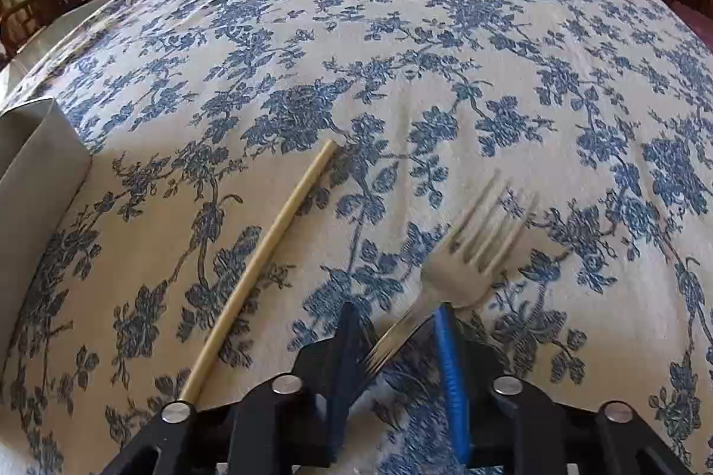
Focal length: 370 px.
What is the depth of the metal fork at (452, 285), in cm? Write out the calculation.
Physical span ≈ 2.5 cm
Endpoints: (422, 266), (477, 301)
Span in pixels = √((477 - 422)² + (301 - 266)²) = 65 px
Distance from the camera = focal length · physical span / span in pixels = 370 · 2.5 / 65 = 14.2 cm
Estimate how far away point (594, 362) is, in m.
0.117
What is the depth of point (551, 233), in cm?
15.0
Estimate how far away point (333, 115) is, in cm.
19.3
